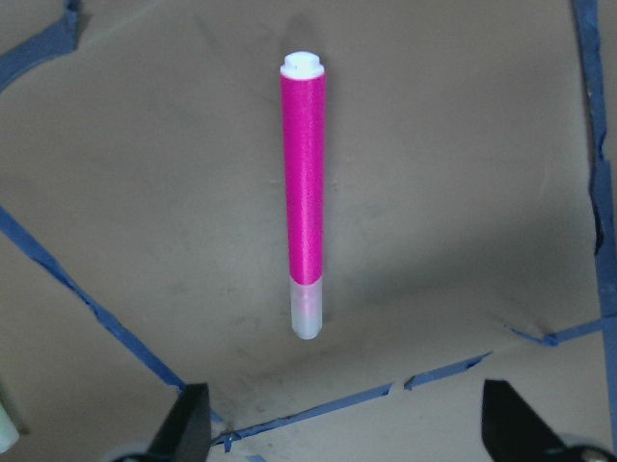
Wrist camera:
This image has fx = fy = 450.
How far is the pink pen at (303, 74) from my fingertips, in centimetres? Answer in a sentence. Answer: Distance is 11.3 cm.
